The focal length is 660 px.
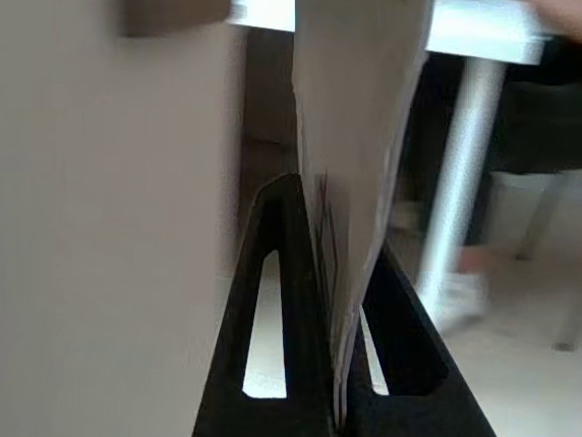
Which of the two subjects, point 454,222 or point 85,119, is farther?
point 454,222

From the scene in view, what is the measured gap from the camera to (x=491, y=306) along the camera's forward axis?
1632mm

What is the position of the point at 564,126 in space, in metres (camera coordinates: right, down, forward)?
(0.494, -0.165, 1.237)

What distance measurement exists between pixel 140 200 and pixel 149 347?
100 mm

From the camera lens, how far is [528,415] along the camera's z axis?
134.2 cm

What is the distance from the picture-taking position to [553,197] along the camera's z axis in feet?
7.116

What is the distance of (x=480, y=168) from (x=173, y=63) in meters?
1.058

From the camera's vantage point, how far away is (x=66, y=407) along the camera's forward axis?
33.5 cm

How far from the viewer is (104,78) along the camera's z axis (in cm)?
29.4

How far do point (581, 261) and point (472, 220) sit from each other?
66.4 centimetres

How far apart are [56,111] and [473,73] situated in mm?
890

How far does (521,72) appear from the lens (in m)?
1.285

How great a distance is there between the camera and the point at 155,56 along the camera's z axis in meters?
0.322

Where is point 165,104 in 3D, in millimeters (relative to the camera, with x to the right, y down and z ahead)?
(-66, -59, 341)

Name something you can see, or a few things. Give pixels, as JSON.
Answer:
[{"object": "sign", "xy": [364, 50]}]

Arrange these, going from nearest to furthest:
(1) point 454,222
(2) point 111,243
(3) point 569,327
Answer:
1. (2) point 111,243
2. (1) point 454,222
3. (3) point 569,327

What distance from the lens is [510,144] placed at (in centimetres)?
126.9

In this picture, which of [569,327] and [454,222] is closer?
[454,222]
